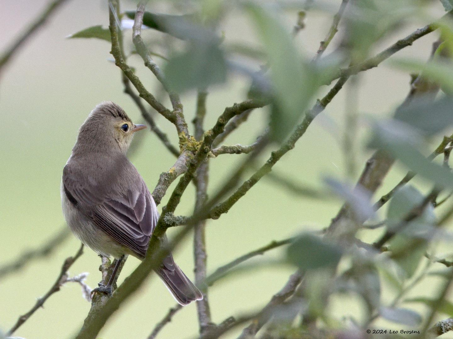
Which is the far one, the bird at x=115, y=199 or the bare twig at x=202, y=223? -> The bird.
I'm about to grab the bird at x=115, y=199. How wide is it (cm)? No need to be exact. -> 5 cm.
